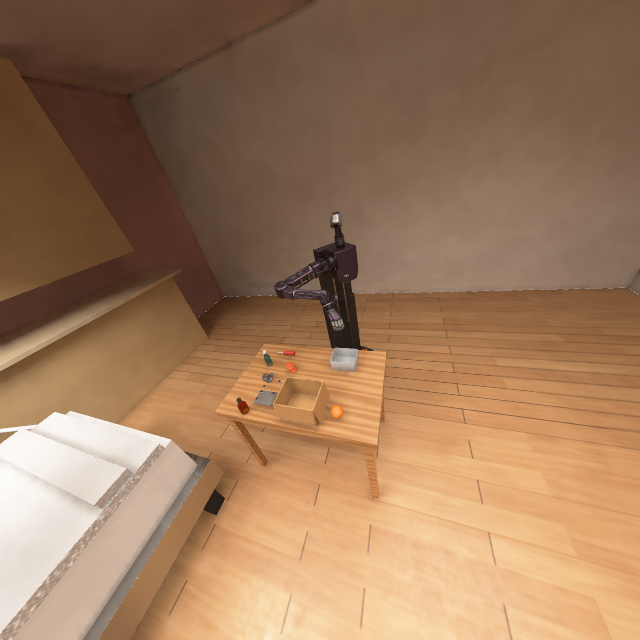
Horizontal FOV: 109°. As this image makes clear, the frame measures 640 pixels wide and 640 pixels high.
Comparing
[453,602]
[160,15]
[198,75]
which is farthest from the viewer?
[198,75]

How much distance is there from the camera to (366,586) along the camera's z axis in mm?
1175

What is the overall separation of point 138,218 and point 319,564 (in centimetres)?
425.5

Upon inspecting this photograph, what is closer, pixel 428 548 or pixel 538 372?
pixel 428 548

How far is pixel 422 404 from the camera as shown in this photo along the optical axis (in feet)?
6.36

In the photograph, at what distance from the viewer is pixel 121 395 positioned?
242.6 centimetres

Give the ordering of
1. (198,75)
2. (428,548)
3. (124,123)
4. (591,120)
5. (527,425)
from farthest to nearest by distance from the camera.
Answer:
(124,123)
(198,75)
(591,120)
(527,425)
(428,548)

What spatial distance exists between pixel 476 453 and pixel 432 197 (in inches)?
104.62

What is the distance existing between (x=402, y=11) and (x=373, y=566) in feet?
13.60

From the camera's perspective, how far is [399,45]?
2.10m

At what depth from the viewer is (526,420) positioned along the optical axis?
1.68 m

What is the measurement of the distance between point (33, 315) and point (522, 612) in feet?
14.02

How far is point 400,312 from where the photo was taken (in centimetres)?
309.4

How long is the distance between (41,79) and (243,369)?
3.65 metres

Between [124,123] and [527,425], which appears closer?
[527,425]

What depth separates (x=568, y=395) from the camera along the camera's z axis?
1772mm

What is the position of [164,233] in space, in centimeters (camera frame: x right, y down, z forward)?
(-243.5, -135.5, 352.7)

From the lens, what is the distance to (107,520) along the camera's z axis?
1.02 m

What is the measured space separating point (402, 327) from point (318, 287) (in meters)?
1.65

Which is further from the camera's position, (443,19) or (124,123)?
(124,123)

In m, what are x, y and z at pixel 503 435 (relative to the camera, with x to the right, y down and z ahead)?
(1.327, 0.835, 1.629)

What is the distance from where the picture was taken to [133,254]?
3129 millimetres

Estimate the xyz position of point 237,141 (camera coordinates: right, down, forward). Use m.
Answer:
(-1.082, -2.342, 2.955)
